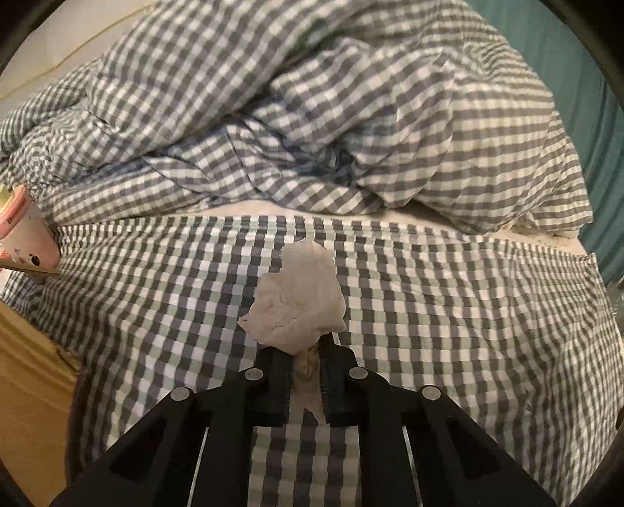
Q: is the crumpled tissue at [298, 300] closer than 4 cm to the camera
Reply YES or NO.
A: NO
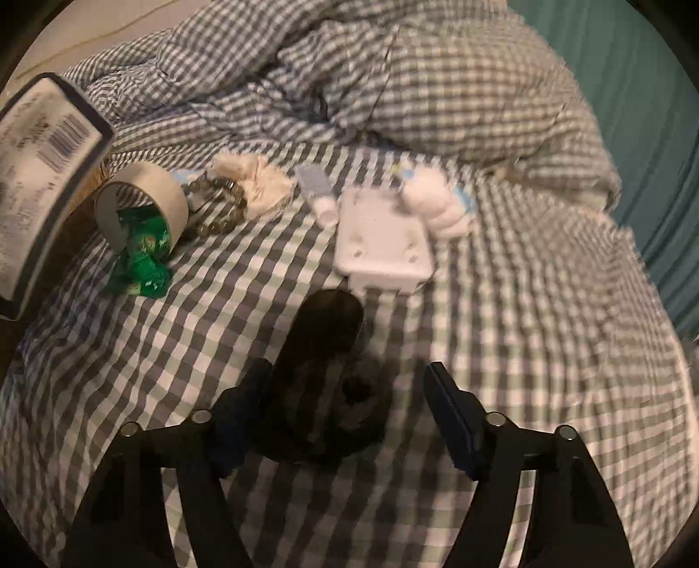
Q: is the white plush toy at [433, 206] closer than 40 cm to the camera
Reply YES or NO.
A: YES
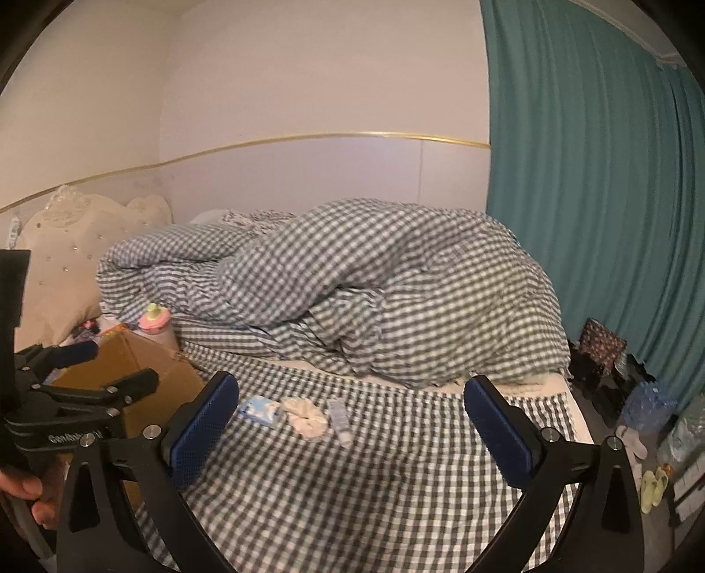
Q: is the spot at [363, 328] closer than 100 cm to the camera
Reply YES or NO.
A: YES
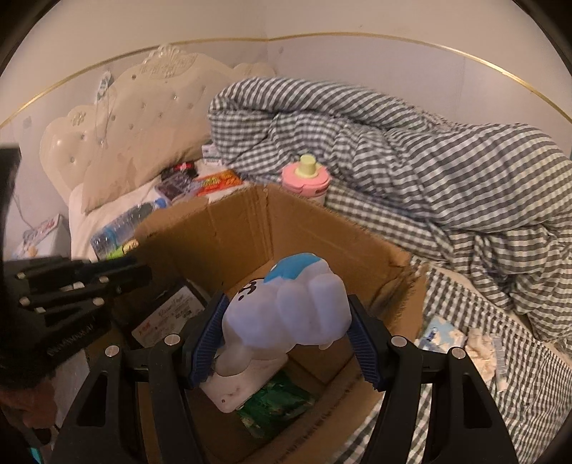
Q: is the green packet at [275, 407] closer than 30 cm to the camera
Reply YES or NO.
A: YES
